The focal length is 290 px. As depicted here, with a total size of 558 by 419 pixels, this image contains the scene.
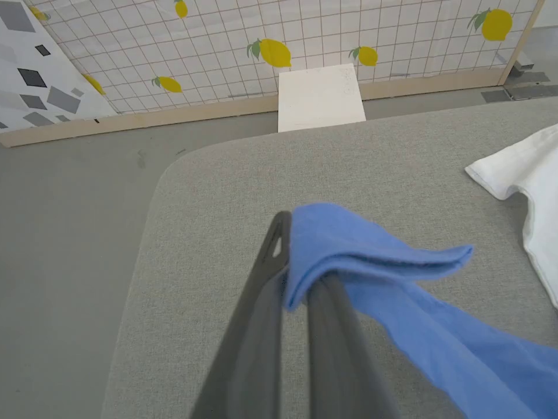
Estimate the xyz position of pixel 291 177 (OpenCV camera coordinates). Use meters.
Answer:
(0.016, -0.042, 0.363)

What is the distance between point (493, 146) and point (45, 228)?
1146 millimetres

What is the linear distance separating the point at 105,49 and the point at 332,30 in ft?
2.02

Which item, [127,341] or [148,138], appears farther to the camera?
[148,138]

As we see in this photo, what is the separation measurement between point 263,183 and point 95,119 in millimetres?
914

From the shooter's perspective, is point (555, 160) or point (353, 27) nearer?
point (555, 160)

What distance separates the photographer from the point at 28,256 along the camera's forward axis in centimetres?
84.5

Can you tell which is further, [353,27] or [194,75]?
[194,75]

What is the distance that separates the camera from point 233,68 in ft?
2.65

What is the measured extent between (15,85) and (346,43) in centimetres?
100.9

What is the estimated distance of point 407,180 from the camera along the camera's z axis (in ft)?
1.07

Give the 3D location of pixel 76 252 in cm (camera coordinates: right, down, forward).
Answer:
(-58.4, 12.4, 81.7)

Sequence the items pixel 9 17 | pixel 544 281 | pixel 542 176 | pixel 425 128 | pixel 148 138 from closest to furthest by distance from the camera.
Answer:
pixel 544 281, pixel 542 176, pixel 425 128, pixel 9 17, pixel 148 138

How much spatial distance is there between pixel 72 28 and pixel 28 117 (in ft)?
1.50

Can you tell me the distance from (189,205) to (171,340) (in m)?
0.16

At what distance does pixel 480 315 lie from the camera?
0.24 metres

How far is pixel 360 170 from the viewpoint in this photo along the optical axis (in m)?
0.35

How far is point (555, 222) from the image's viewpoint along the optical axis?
10.50 inches

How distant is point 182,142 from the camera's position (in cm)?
95.4

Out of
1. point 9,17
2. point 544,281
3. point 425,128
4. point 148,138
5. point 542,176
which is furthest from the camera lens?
point 148,138

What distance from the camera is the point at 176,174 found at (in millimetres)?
425

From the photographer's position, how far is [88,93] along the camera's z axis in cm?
88.0

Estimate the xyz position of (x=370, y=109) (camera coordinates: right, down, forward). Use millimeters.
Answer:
(289, -320, 881)
